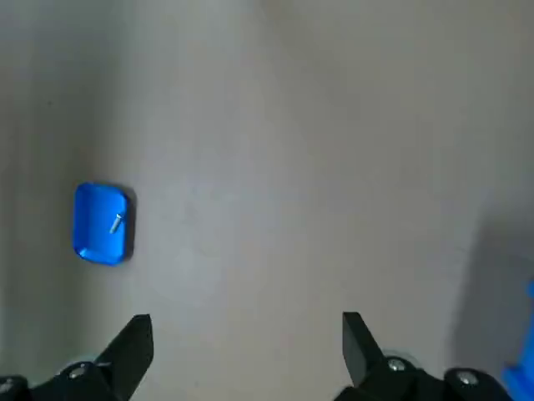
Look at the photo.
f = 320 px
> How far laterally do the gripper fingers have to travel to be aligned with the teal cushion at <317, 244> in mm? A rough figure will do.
No teal cushion in view
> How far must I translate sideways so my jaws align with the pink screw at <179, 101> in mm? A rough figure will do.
Not found
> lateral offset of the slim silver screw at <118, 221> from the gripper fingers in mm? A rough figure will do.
Left: 194 mm
